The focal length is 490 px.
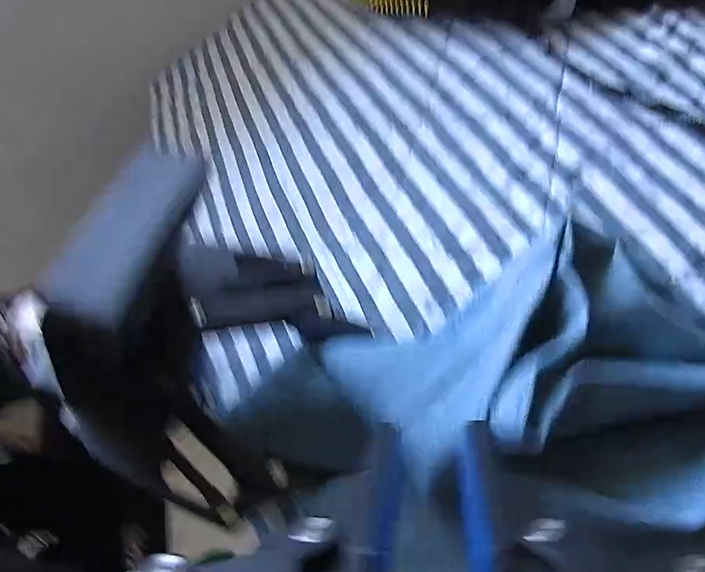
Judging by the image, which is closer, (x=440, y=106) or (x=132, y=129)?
(x=440, y=106)

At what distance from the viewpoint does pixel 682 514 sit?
0.16 meters

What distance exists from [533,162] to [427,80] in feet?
0.44

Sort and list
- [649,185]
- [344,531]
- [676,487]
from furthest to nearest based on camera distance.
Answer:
1. [649,185]
2. [676,487]
3. [344,531]

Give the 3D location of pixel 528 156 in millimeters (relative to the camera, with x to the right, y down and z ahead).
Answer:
(116, -89, 304)

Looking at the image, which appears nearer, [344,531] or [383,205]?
[344,531]

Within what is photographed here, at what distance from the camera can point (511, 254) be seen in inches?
11.13

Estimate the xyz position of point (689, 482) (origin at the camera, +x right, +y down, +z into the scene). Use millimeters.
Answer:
(147, 87, 164)

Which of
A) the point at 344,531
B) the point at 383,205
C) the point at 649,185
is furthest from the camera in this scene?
the point at 383,205

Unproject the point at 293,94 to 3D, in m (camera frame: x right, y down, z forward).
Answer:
(-0.064, -0.193, 0.464)

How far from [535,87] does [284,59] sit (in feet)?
0.97

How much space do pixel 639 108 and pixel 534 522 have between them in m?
0.31

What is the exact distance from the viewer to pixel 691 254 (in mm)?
225

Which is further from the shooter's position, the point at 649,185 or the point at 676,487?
the point at 649,185

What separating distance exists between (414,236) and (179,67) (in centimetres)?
50.8

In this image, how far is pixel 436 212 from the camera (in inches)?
12.72

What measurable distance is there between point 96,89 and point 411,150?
51.2cm

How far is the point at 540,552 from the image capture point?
2.65 inches

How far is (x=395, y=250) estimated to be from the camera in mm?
329

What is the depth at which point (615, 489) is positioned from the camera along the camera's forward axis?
181mm

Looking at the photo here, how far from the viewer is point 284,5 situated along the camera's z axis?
55.5 cm

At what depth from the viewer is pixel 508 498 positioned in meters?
0.08

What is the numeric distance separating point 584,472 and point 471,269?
144 mm
